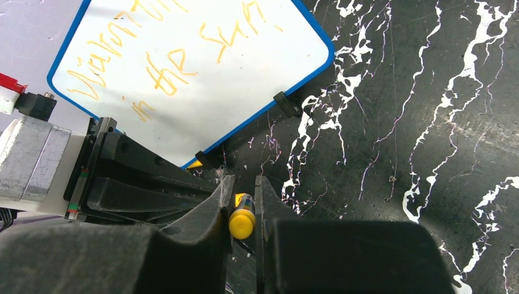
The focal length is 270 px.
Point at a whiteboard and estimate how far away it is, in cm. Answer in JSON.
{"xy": [177, 67], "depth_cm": 29.7}
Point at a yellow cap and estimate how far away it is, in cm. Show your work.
Pixel: (242, 223)
Endpoints: (242, 209), (242, 239)
Apparent size = 239 - 209 = 30 px
True size ≈ 1.1 cm
Depth = focal length · true size / apparent size = 270 · 1.1 / 30 = 9.9 cm
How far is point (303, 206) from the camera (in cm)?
31.0
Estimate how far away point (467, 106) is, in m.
0.221
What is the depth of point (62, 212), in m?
0.178
